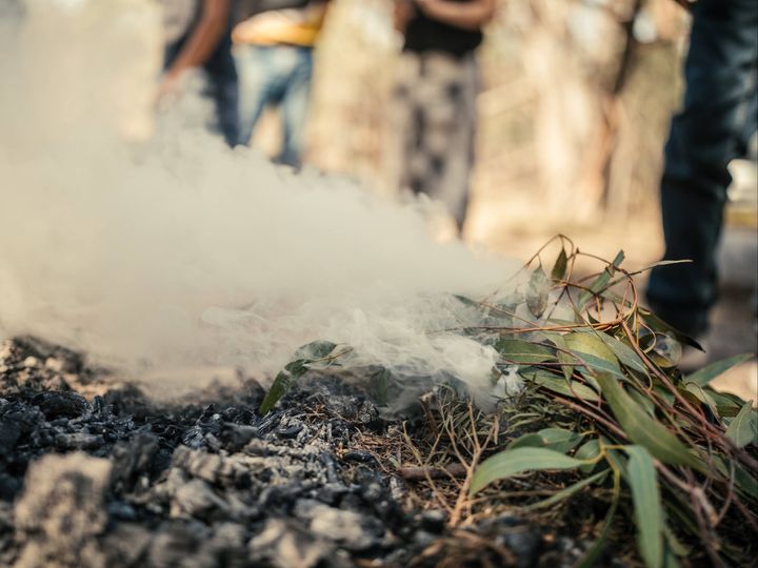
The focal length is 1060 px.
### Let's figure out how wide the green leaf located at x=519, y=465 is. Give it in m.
0.023 m

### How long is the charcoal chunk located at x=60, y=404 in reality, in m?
0.058 m

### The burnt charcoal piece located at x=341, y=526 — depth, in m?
0.954 m

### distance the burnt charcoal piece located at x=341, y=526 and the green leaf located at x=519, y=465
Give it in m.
0.172 m

